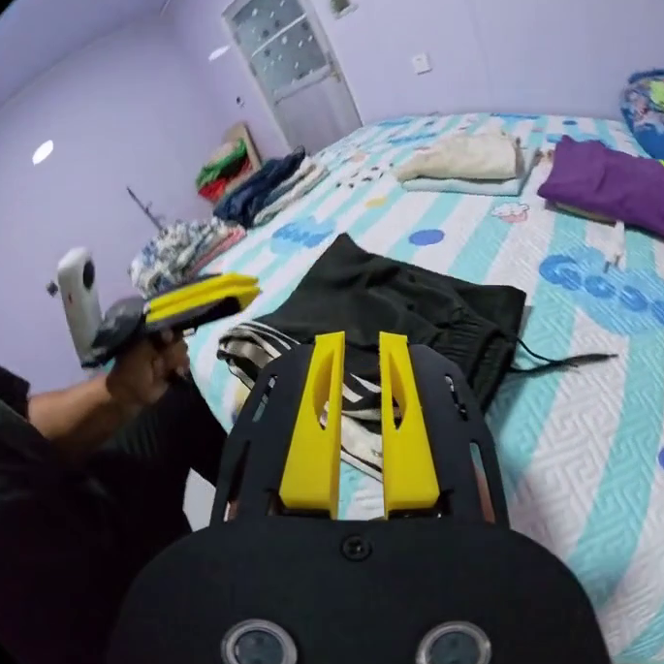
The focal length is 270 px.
Can you tell if the spot at (146, 438) is more than 10 centimeters away from the camera? Return a boolean.
=> True
Find the distance between the spot at (222, 232) and the camera. Answer in a sentence.
=> The camera is 71.4 centimeters from the spot at (222, 232).
Estimate the distance between the camera and the spot at (363, 104). Answer in a sentence.
=> I'd say 123.2 centimeters.
Compute the depth of the spot at (200, 361) in camera coordinates. Answer in a sentence.
=> The depth is 45.9 centimeters.
Looking at this photo, what's the depth of the spot at (447, 432)? Answer in a sentence.
=> The depth is 7.1 centimeters.
